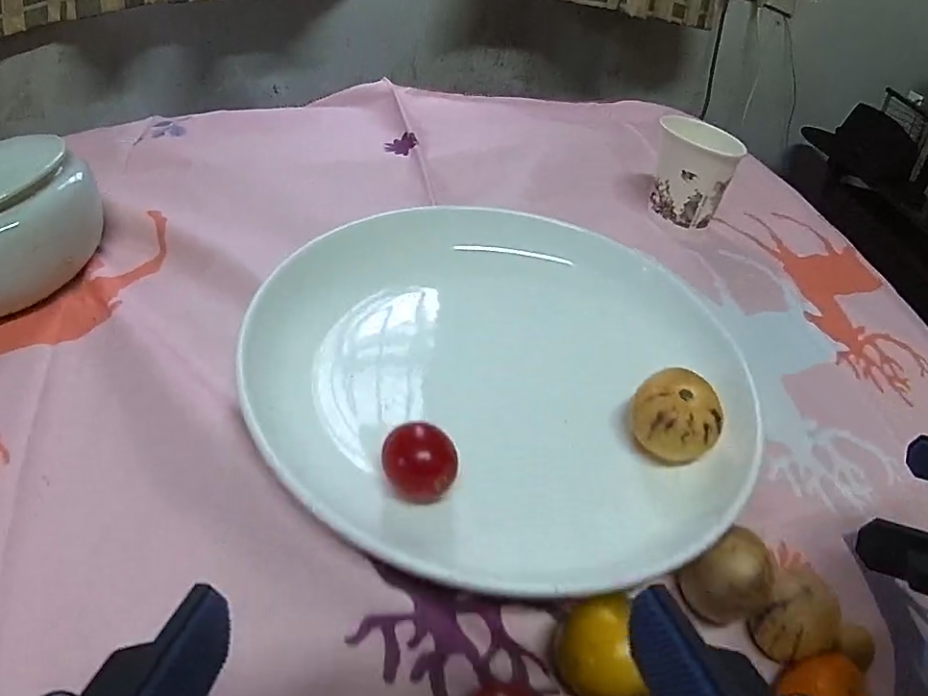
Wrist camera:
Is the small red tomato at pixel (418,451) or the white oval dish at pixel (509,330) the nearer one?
the small red tomato
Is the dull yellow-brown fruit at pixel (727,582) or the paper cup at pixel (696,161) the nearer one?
the dull yellow-brown fruit
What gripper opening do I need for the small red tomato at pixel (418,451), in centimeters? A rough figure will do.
3 centimeters
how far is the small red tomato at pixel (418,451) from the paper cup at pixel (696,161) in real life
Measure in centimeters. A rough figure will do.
32 centimeters
